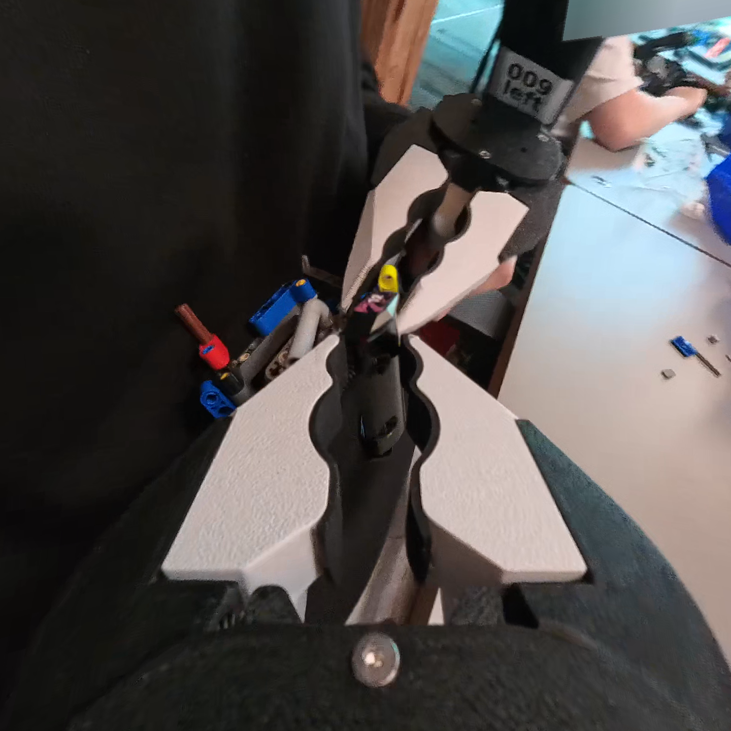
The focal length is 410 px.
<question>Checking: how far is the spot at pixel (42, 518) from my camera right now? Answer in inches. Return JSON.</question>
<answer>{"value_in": 5.1}</answer>
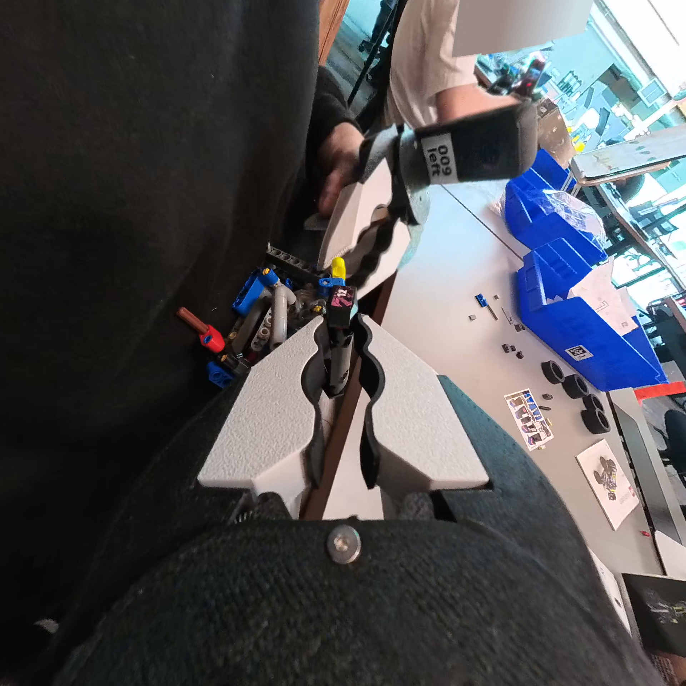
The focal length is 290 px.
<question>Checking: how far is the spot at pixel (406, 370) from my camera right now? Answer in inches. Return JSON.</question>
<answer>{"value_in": 3.8}</answer>
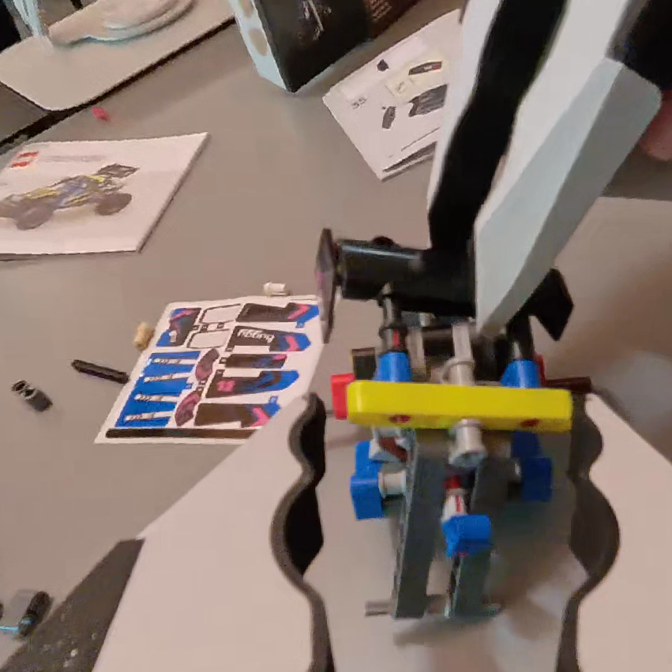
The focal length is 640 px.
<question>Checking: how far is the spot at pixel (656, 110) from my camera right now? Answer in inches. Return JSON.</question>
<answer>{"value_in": 5.3}</answer>
